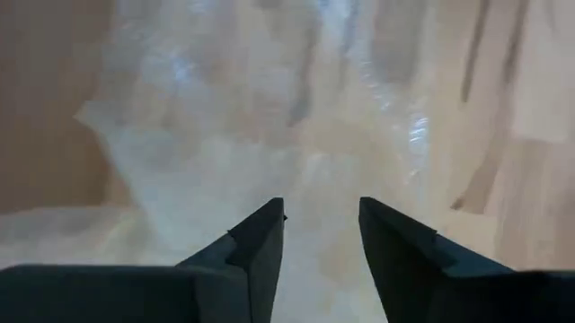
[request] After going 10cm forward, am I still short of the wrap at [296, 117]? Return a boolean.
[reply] True
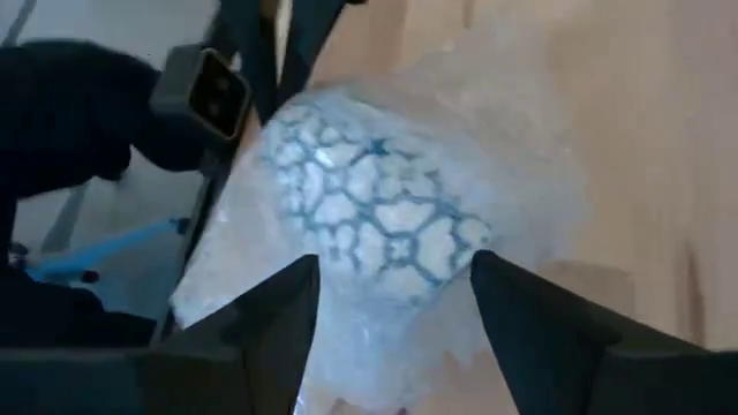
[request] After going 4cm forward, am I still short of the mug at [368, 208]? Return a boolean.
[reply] False
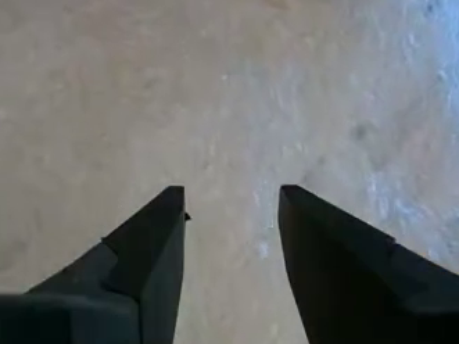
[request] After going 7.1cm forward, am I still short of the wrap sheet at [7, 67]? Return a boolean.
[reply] False
